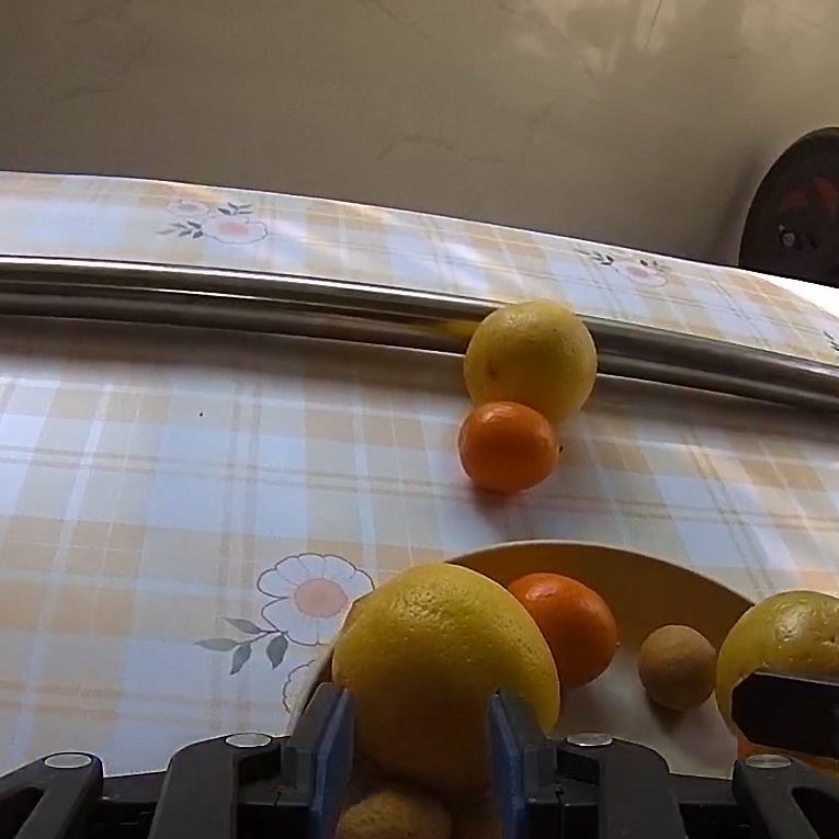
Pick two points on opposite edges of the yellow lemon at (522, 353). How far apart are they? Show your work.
Physical span: about 5.5 cm
Opposite edges: (470, 340), (596, 373)
Span in pixels = sqrt((596 - 470)^2 + (373 - 340)^2) = 130 px
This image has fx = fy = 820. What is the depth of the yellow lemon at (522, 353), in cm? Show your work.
Distance = focal length * physical span / span in pixels = 820 * 5.5 / 130 = 34.7 cm
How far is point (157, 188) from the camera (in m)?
0.48
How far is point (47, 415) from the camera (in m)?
0.31
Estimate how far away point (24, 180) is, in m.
0.47
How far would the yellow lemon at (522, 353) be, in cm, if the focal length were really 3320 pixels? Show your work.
Distance = focal length * physical span / span in pixels = 3320 * 5.5 / 130 = 140.5 cm
